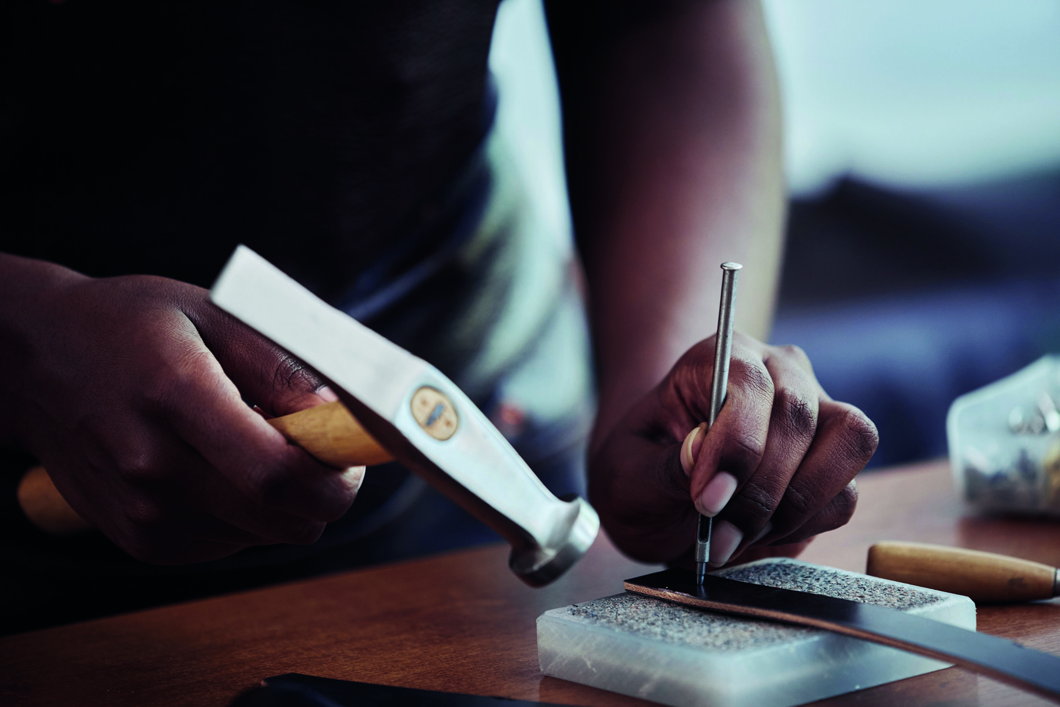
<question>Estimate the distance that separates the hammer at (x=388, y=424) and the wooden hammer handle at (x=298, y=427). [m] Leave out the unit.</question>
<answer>0.052</answer>
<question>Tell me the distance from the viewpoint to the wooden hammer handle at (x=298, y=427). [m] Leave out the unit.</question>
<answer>0.345</answer>
